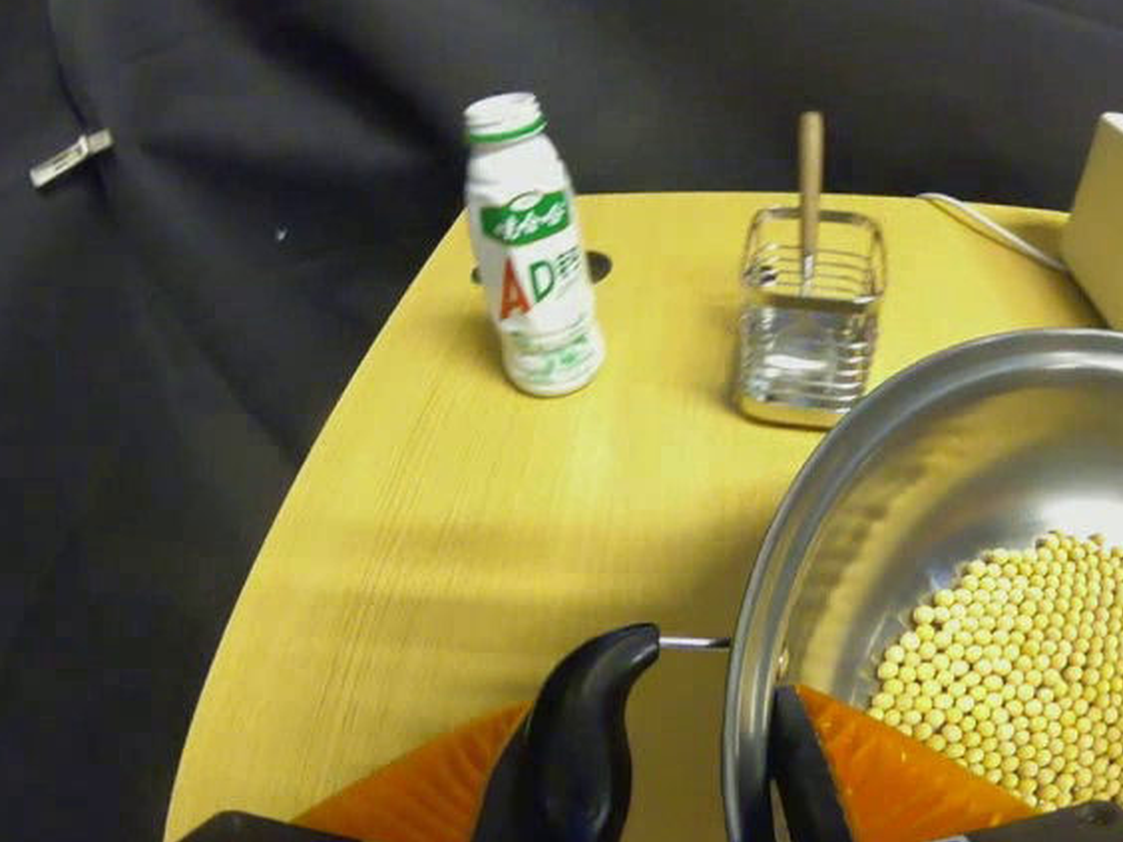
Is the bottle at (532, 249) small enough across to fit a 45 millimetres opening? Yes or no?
no
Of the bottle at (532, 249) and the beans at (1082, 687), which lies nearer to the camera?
the beans
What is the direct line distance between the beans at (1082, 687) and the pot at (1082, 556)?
61 millimetres
